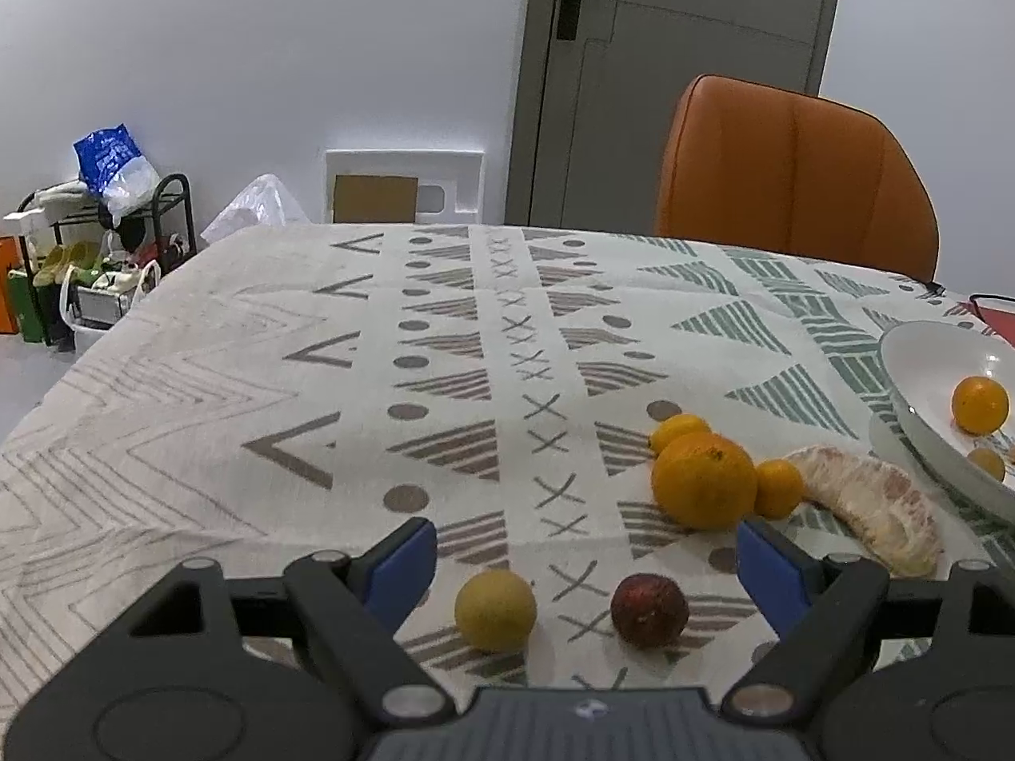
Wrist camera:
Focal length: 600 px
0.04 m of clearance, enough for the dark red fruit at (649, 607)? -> Yes
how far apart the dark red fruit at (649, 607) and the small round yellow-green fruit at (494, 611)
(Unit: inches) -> Close to 1.9 in.
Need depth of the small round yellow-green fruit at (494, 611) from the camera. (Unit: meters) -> Approximately 0.173 m.
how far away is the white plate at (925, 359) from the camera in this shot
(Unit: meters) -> Estimated at 0.353 m.
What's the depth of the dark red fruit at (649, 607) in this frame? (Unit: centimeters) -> The depth is 18.2 cm.
